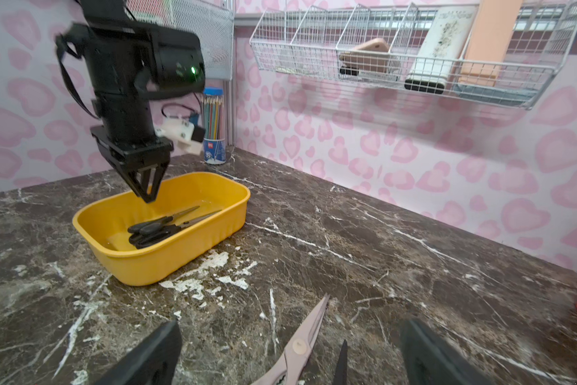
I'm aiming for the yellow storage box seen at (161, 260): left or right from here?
Left.
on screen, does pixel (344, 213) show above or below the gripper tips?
Above.
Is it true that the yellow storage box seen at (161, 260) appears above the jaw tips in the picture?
Yes.
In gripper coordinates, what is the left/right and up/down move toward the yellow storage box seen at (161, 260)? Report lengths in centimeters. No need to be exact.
17 cm left, then 11 cm down.
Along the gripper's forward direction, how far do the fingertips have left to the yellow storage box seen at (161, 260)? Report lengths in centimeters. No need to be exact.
About 17 cm.
